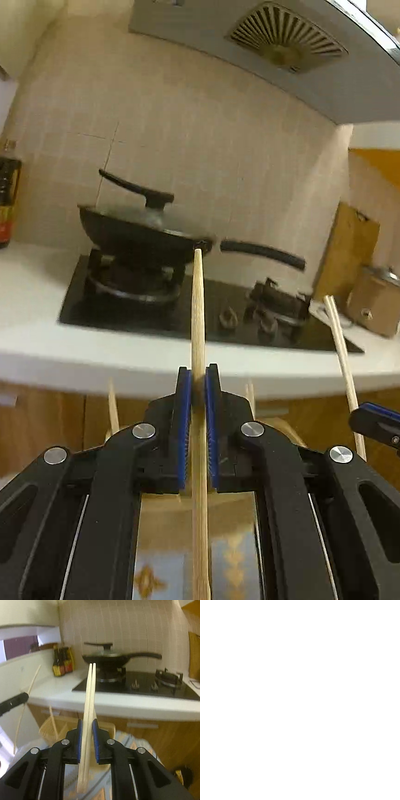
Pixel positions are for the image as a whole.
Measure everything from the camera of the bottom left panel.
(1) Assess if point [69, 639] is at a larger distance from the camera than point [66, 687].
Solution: Yes.
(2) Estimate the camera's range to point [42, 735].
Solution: Roughly 21.5 cm.
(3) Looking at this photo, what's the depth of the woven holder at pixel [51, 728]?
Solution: The woven holder at pixel [51, 728] sits about 24.9 cm away.
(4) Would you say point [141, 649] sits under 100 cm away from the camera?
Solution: Yes.
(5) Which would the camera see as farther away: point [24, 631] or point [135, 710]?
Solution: Point [24, 631] lies farther out.
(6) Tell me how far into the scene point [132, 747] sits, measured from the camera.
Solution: Point [132, 747] sits about 32.0 cm away.
